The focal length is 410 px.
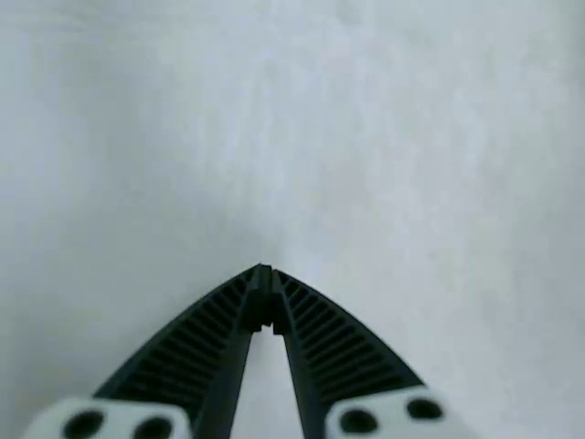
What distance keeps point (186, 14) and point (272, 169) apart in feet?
0.235

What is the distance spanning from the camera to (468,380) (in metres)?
0.166

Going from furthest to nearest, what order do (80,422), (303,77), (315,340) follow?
1. (303,77)
2. (315,340)
3. (80,422)

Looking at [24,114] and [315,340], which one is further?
[24,114]

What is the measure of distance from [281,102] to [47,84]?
9.6 cm

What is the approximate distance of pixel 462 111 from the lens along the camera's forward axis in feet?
0.557

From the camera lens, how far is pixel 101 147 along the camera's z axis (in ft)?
0.553

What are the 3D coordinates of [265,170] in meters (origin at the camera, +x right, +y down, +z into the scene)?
(-0.011, -0.020, 0.168)

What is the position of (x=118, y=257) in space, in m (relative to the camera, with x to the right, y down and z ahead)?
(-0.071, 0.015, 0.168)

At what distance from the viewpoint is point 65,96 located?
169 millimetres

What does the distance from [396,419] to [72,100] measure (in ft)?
0.549

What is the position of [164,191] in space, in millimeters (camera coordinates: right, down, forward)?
(-52, -11, 168)

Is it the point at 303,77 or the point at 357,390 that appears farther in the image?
the point at 303,77

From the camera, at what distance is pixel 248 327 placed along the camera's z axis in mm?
114

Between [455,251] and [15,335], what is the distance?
0.600ft

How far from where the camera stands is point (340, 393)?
0.267ft

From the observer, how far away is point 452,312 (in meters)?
0.169

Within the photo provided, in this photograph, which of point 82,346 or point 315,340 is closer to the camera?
point 315,340

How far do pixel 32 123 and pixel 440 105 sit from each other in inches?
6.57

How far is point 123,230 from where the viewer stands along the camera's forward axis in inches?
6.63

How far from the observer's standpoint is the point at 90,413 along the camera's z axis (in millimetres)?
72

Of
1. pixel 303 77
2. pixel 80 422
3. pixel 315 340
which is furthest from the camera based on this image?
pixel 303 77

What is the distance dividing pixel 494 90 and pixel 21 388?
0.751 ft
